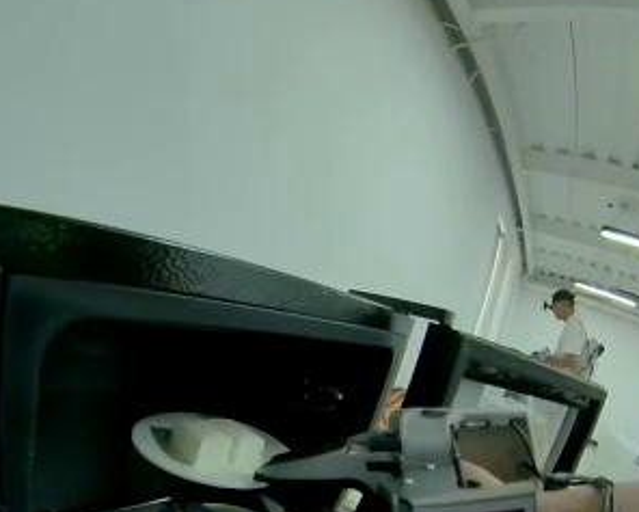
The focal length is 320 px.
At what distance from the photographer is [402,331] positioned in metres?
0.339

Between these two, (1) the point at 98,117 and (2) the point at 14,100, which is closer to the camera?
(2) the point at 14,100

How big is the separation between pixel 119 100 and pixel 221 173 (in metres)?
0.257

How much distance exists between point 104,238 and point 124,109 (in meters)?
0.573

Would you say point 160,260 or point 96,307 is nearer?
point 96,307

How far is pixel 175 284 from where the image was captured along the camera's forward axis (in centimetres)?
12.2

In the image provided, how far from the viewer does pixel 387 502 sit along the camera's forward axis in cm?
14.1

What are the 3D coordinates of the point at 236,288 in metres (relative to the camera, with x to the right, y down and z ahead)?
(-0.038, 0.014, 0.151)

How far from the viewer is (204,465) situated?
19.3cm

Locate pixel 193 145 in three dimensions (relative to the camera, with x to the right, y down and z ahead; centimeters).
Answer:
(-24.0, -23.6, 64.6)

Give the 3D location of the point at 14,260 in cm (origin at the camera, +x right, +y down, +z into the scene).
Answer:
(-8.9, -0.5, 7.1)

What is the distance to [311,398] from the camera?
0.325m

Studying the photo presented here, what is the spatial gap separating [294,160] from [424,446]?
795mm

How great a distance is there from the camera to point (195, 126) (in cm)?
64.9

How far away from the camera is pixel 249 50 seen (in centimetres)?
75.5

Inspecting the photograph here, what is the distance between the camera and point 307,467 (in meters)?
0.198

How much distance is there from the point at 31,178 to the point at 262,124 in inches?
20.72

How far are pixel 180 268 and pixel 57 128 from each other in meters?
0.525

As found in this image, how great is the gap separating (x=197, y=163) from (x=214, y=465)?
60.3 cm

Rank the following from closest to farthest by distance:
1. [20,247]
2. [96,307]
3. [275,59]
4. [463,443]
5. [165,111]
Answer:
[20,247]
[96,307]
[463,443]
[165,111]
[275,59]

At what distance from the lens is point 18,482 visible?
64 millimetres

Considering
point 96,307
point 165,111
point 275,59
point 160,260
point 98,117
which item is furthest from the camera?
point 275,59

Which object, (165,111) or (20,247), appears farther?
(165,111)
